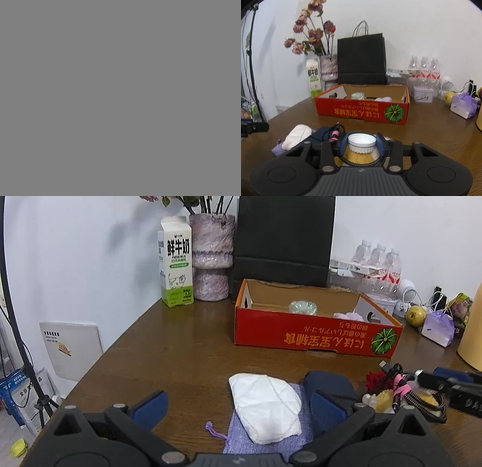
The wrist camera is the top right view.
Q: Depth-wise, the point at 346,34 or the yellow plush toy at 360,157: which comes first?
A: yellow plush toy at 360,157
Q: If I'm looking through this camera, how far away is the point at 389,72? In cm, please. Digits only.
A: 53.9
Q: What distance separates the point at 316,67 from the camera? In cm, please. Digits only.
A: 59.7
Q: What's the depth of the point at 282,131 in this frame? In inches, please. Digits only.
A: 12.1
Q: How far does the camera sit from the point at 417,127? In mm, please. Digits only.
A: 299
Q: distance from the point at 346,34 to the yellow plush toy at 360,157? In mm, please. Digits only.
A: 696
